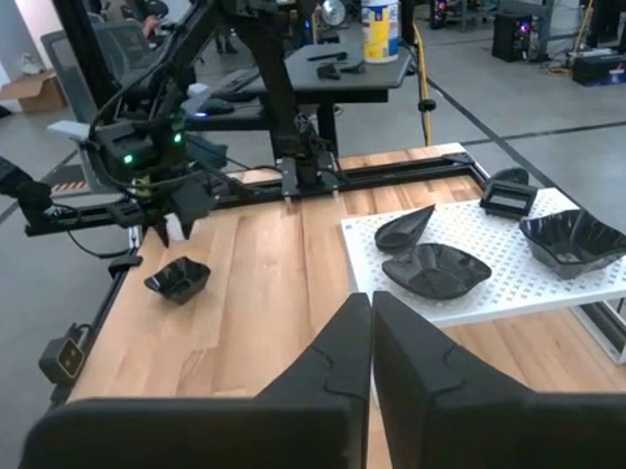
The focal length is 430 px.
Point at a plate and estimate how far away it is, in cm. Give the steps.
Pixel: (176, 279)
Endpoints: (161, 293), (203, 265)
Apparent span = sqrt((203 - 161)^2 + (293 - 265)^2) = 50 px
True span ≈ 7.9 cm
Depth = focal length * true span / apparent span = 430 * 7.9 / 50 = 67.9 cm
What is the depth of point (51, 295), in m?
2.060
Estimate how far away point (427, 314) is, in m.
0.433
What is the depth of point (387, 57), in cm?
129.0
